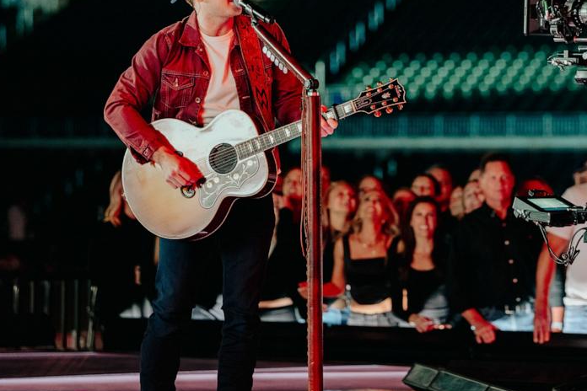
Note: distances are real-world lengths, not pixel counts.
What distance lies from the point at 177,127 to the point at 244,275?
556 mm

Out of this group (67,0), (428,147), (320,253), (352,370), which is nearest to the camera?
(320,253)

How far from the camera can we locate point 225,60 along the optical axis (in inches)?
340

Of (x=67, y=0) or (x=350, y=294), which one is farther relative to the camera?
(x=67, y=0)

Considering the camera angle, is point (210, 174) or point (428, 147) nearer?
point (210, 174)

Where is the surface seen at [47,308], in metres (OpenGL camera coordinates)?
(-1.40, -0.64, -14.88)

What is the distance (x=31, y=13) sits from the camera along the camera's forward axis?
48.5m

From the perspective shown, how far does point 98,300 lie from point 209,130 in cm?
608

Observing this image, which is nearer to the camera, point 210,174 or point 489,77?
point 210,174

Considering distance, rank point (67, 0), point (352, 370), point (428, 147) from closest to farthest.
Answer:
point (352, 370) → point (428, 147) → point (67, 0)

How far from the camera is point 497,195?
13581 millimetres

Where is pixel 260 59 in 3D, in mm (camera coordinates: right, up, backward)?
(-111, 452, -8670)

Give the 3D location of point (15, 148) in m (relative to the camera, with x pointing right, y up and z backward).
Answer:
(-4.36, 0.74, -41.12)

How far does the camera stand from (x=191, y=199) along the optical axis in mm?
8506

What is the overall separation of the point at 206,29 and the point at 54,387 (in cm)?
359

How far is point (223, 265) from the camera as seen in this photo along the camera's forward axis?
8.60 meters

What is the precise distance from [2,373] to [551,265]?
9.35 feet

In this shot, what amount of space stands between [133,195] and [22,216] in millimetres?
17477

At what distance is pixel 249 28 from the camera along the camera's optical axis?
28.9 feet

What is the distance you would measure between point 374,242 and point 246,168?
583cm

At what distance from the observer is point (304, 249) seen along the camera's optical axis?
9339 mm

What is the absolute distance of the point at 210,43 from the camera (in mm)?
8687

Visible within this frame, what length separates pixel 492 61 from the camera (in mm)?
42468
